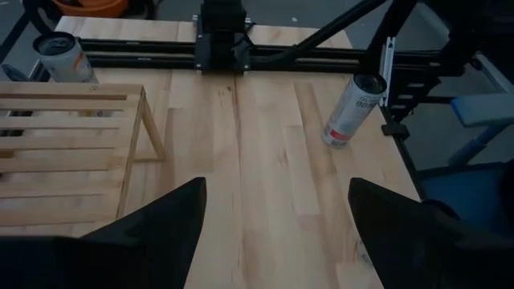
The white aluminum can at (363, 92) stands 15.5cm high.
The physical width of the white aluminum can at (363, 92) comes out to 5.2cm.
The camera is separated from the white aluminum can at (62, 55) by 37.0cm.
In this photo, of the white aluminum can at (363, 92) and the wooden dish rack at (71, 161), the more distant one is the white aluminum can.
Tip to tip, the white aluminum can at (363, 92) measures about 15.4cm.
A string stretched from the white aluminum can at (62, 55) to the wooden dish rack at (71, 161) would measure 20.2cm.
